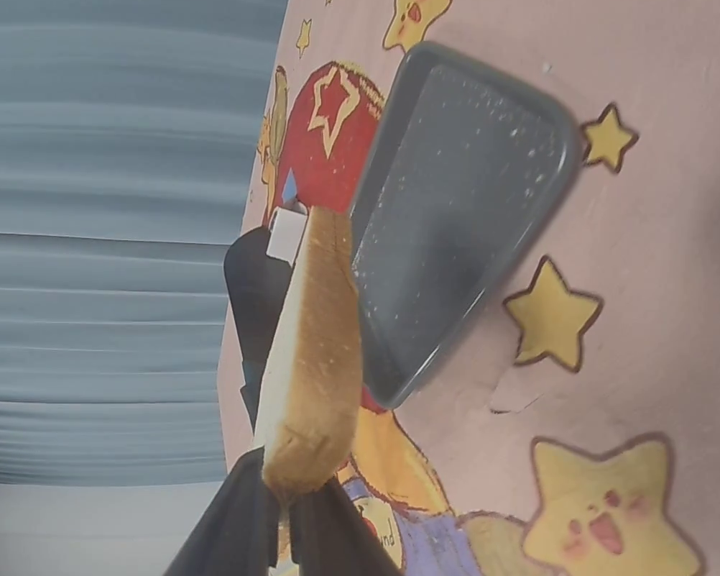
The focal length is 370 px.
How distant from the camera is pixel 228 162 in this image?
1.02 meters

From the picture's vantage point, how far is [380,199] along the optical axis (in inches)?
7.65

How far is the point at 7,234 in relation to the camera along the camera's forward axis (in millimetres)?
835

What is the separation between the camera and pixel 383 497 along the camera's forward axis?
0.676ft

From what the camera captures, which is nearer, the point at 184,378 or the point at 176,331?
the point at 176,331

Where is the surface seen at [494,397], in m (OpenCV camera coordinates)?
(0.052, 0.042, 0.141)

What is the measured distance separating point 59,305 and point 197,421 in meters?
1.29

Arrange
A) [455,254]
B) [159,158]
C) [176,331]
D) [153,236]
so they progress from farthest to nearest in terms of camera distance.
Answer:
[176,331], [153,236], [159,158], [455,254]

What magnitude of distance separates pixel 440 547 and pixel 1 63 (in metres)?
1.16

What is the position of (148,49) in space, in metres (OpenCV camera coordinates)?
(-0.480, -0.568, 0.685)

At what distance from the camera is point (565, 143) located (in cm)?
10.5

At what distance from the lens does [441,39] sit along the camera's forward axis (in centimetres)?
15.6

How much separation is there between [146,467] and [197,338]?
1.85 meters

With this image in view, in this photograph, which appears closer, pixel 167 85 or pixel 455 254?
pixel 455 254

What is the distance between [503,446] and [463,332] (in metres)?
0.05

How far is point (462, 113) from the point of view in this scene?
0.14m

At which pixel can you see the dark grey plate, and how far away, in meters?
(461, 203), 0.147 meters

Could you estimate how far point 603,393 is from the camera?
10.2cm
